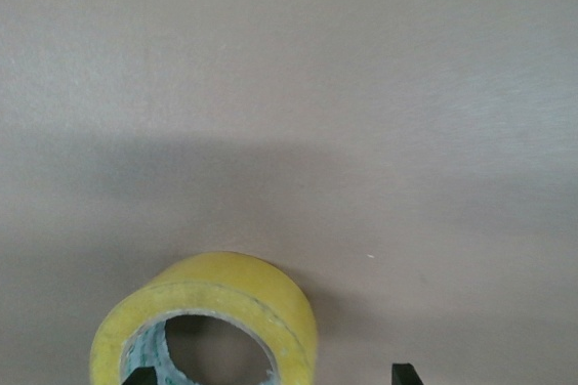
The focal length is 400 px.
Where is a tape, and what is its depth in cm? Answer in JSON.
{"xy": [212, 381], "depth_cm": 24.0}
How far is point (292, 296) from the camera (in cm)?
20.6
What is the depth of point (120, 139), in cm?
21.3
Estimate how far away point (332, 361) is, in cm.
22.8
